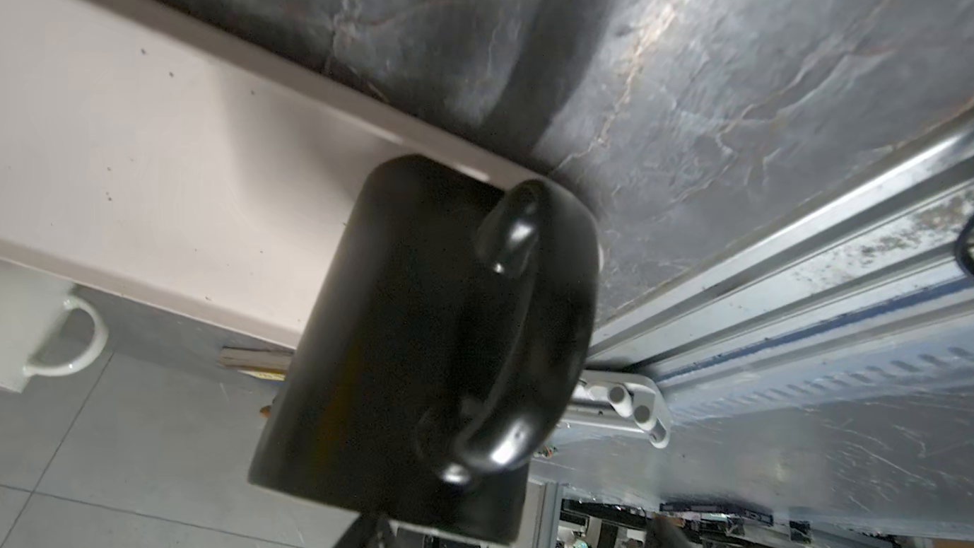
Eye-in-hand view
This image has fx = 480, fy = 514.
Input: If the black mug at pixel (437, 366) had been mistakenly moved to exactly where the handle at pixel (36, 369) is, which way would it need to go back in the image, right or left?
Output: Right
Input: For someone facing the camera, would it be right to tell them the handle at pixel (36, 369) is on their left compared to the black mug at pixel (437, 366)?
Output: No
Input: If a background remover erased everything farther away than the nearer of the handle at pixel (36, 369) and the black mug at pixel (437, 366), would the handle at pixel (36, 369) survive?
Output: No
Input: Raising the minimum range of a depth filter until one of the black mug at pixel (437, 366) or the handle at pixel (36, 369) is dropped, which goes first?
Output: The black mug
